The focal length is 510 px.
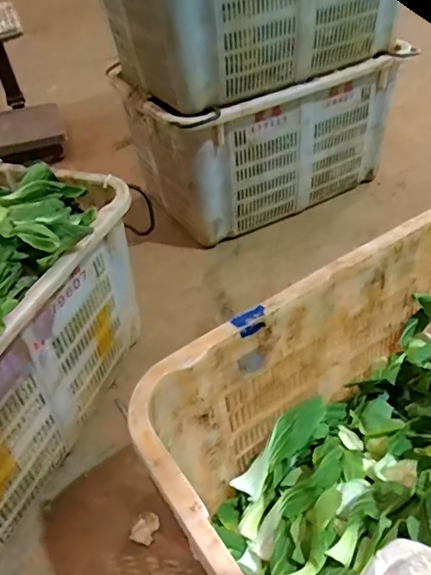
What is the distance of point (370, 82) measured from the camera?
49.03 inches

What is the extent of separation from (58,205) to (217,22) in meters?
0.47

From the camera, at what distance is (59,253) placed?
0.73m

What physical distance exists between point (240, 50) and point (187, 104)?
15.2 cm

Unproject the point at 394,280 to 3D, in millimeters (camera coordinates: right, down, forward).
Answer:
(265, -11, 759)

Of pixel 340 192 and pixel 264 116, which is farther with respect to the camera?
pixel 340 192

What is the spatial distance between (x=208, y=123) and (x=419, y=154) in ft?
2.81

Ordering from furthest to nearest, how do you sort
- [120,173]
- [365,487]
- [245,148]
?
1. [120,173]
2. [245,148]
3. [365,487]

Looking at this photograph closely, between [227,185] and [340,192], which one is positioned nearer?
[227,185]

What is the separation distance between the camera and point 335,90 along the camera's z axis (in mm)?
1202

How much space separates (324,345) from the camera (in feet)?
2.45

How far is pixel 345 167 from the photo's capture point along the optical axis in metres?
1.37

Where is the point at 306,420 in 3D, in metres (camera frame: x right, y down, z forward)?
(0.135, 0.197, 0.756)

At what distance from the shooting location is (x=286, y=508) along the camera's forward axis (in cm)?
67.6

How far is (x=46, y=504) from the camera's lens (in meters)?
0.84

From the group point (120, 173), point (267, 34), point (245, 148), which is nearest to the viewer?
point (267, 34)

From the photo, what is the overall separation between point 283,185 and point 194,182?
9.31 inches

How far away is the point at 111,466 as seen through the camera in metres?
0.87

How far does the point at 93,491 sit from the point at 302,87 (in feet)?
3.10

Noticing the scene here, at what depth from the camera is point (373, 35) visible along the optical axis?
118.9 centimetres

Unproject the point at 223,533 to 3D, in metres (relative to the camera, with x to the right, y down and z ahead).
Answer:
(0.011, 0.337, 0.691)

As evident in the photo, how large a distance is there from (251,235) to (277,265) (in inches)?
4.52

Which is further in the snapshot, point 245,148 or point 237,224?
point 237,224
